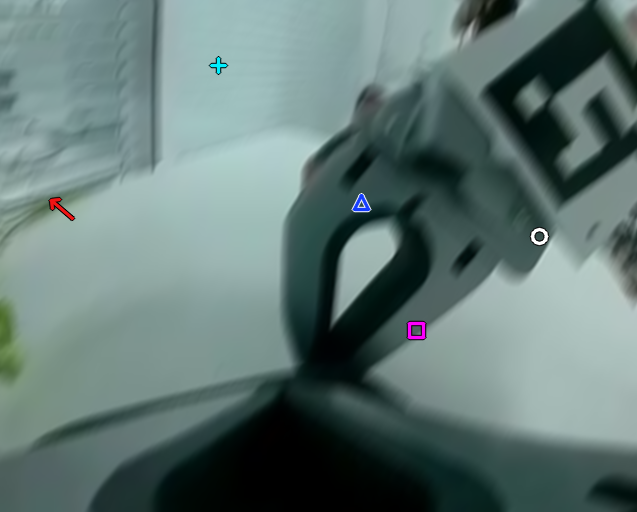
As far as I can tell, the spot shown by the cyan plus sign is 0.421 m from the camera.
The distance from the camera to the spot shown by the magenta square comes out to 0.156 m.
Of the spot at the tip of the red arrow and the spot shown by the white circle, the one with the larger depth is the spot at the tip of the red arrow.
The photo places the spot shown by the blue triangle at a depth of 0.136 m.
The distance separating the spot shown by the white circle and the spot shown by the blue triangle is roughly 0.080 m.
